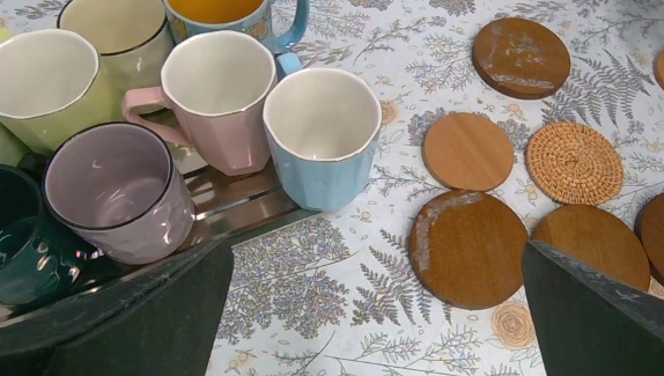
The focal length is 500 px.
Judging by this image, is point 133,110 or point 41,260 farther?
point 133,110

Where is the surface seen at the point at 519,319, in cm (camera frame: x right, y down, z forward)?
(16.0, 11.2, 40.8)

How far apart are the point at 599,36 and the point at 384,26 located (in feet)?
0.844

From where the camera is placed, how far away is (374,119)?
35.9 cm

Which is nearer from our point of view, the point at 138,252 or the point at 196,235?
the point at 138,252

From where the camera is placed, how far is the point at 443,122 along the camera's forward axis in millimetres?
490

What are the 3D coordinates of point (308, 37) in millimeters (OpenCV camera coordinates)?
(-25, -164, 549)

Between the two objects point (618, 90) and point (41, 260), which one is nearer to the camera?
point (41, 260)

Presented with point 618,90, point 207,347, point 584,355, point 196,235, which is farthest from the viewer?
point 618,90

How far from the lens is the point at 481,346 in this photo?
39.9cm

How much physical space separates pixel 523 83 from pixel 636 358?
1.568ft

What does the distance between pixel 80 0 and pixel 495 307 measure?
17.56 inches

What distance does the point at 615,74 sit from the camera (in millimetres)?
533

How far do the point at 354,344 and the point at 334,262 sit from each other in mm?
71

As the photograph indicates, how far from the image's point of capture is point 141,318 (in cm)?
9.8

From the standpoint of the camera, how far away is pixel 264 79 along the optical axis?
39.5 cm

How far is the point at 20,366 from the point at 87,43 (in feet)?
1.244

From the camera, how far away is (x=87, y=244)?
42.8 centimetres

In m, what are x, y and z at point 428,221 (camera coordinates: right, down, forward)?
(0.087, 0.030, 0.439)

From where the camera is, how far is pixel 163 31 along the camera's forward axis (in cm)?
43.5

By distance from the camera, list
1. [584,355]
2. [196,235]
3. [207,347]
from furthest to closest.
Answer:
[196,235] → [207,347] → [584,355]

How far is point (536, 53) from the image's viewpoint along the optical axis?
1.736 feet

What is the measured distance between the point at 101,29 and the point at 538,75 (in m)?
0.433
